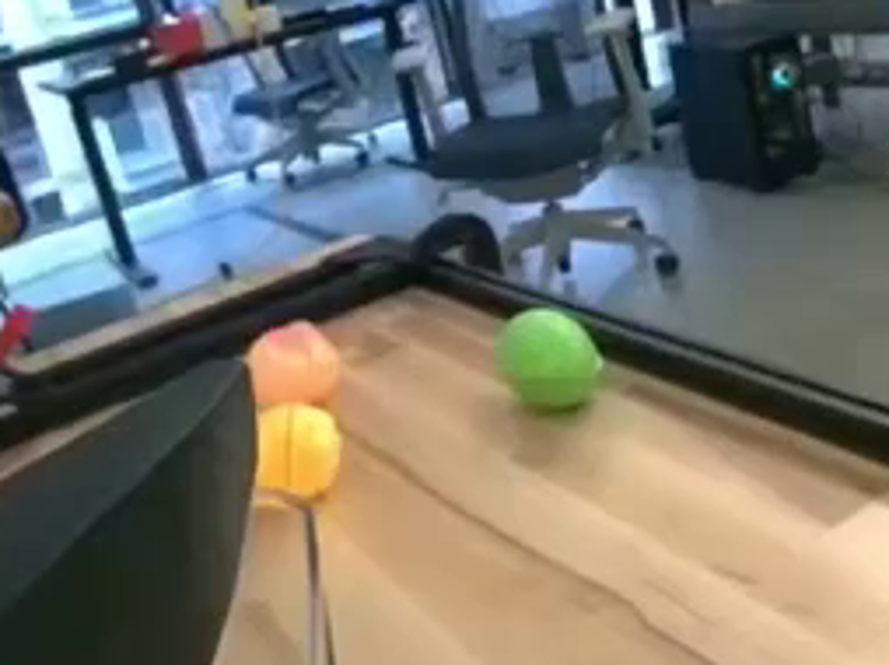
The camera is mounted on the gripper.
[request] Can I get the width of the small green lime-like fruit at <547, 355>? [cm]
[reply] 5.4 cm.
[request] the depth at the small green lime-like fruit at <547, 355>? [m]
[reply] 0.566 m.
